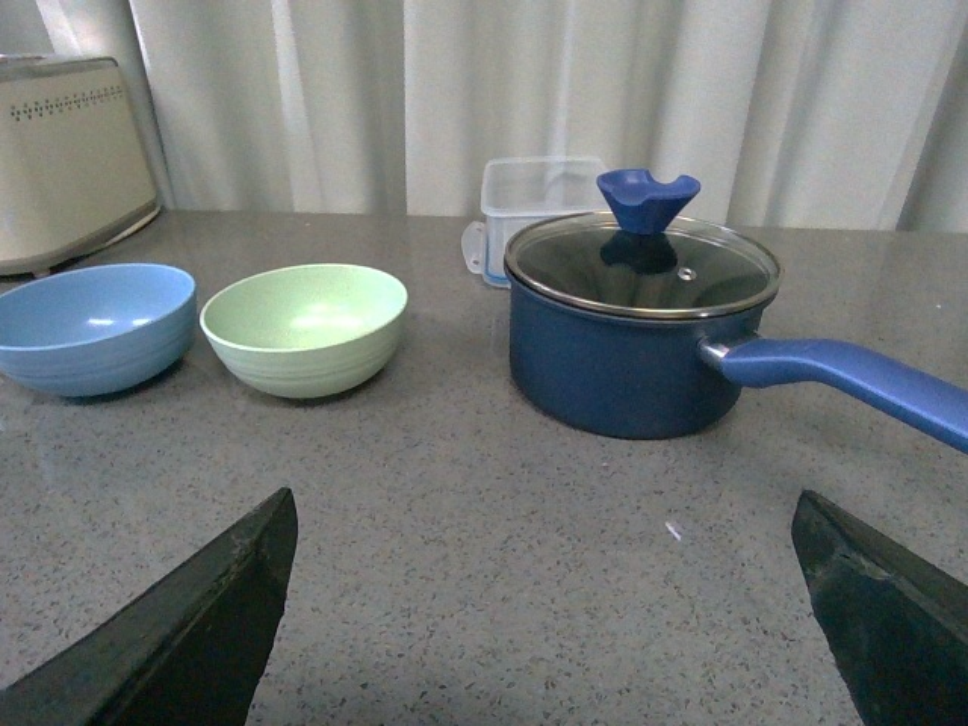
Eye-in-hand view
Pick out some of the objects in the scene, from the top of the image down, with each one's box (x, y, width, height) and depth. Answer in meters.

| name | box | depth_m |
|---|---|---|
| cream toaster | [0, 56, 160, 219] | 0.606 |
| clear plastic container | [461, 156, 147, 131] | 0.721 |
| blue saucepan | [505, 169, 463, 283] | 0.311 |
| light blue bowl | [0, 263, 197, 133] | 0.452 |
| light green bowl | [200, 265, 208, 133] | 0.452 |

